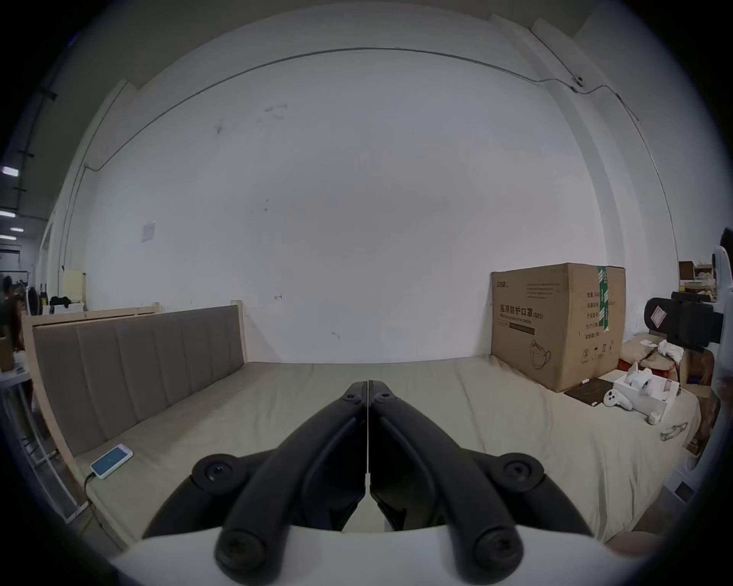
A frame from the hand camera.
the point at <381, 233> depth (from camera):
117.9 cm.
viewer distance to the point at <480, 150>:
115.4 cm.
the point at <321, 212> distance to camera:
118.3 cm.
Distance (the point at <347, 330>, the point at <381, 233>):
57.2 cm.
